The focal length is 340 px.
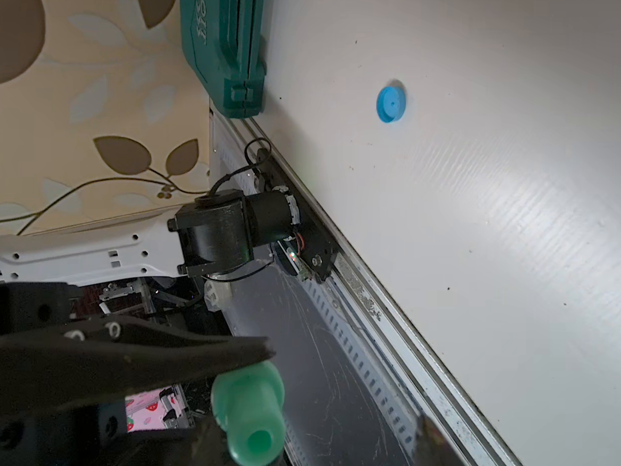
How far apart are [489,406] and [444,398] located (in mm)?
43

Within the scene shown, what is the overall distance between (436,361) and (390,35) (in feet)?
0.821

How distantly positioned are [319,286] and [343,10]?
0.273 m

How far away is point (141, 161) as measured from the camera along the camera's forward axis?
2.112 feet

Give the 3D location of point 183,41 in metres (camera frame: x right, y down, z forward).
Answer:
(-0.188, -0.264, 0.517)

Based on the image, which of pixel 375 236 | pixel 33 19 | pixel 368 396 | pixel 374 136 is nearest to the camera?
pixel 374 136

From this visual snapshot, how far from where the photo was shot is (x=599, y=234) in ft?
0.582

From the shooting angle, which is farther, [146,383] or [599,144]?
[599,144]

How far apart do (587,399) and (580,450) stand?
0.038 meters

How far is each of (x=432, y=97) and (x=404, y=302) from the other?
0.163 metres

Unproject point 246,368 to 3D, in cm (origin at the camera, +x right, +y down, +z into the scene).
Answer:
(-2.2, 4.5, 11.8)

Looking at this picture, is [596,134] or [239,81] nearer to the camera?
[596,134]

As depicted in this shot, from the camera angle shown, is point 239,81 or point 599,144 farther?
point 239,81

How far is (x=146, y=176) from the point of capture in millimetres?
668

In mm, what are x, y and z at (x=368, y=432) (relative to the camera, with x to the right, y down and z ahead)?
(74, 234, 412)

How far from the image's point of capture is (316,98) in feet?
1.130

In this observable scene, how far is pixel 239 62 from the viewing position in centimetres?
41.0

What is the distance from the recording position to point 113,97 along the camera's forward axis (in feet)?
1.828

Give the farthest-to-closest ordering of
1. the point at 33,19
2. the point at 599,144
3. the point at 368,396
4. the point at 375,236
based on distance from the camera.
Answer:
1. the point at 33,19
2. the point at 368,396
3. the point at 375,236
4. the point at 599,144

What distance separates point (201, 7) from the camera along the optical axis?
0.431m

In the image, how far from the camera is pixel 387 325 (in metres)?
0.338

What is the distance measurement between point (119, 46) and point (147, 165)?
0.196 m

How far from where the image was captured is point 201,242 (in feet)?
1.222
